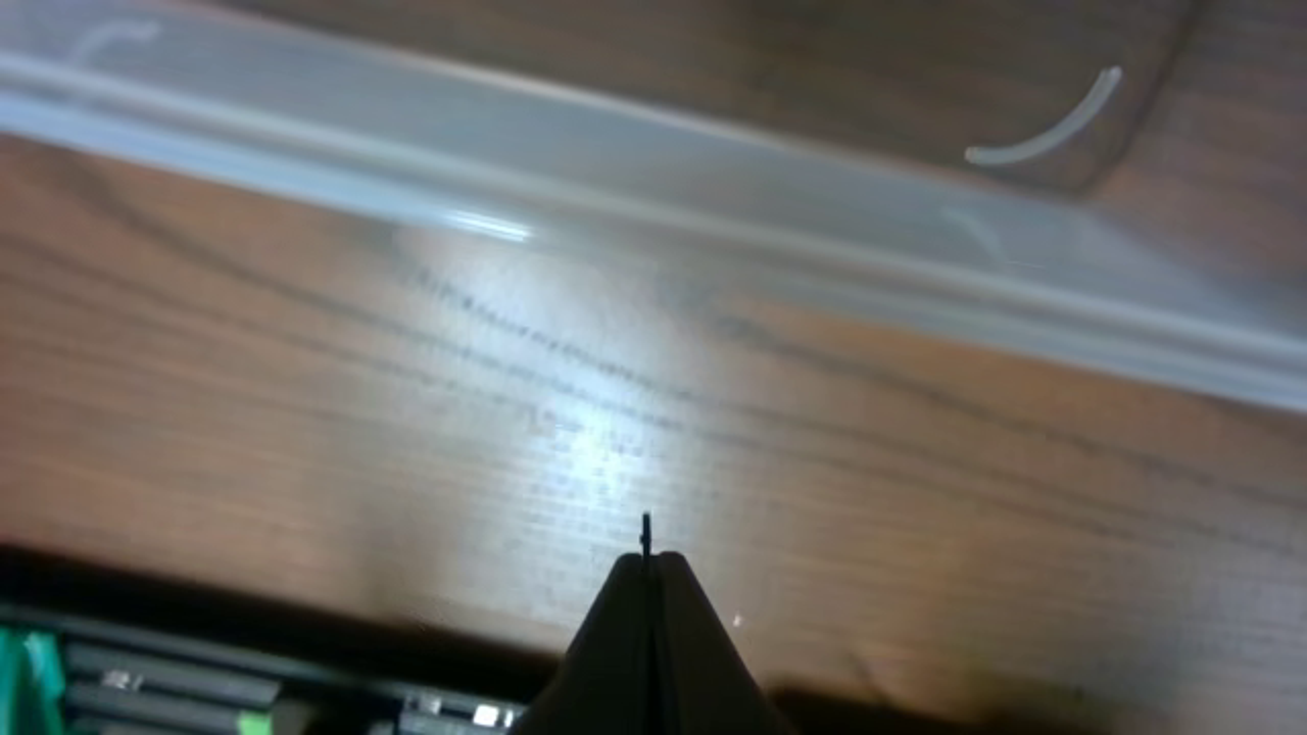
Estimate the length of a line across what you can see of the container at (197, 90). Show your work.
Actual size ≈ 4.1 cm
Edges: (640, 260), (673, 112)
Size in the image = √((673 − 640)² + (260 − 112)²) = 152 px
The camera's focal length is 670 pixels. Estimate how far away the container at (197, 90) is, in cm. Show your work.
Depth = focal length × actual size ÷ size in the image = 670 × 4.1 ÷ 152 = 18.1 cm
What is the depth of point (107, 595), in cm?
25.0
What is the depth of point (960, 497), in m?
0.215
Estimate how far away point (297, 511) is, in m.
0.234
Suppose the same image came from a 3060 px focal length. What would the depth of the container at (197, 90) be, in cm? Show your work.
Depth = focal length × actual size ÷ size in the image = 3060 × 4.1 ÷ 152 = 82.5 cm
